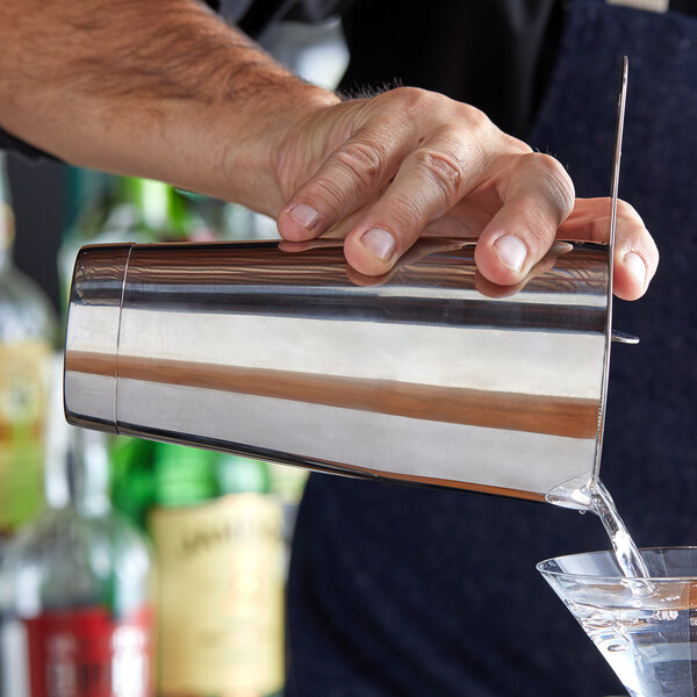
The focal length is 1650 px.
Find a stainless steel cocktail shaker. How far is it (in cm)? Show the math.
Location: (349, 360)
Edge pixels: (70, 332), (604, 383)
Apparent size = sqrt((604 - 70)^2 + (383 - 332)^2) = 536 px
Actual size ≈ 17.0 cm
Depth = focal length * actual size / apparent size = 1650 * 17.0 / 536 = 52.3 cm
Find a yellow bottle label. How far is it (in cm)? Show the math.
Location: (220, 596)
Edge pixels: (220, 694), (222, 498)
Apparent size = sqrt((222 - 220)^2 + (694 - 498)^2) = 196 px
Actual size ≈ 10.8 cm
Depth = focal length * actual size / apparent size = 1650 * 10.8 / 196 = 90.9 cm
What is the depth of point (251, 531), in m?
0.915
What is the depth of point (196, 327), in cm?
53.7
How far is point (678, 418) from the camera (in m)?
0.781
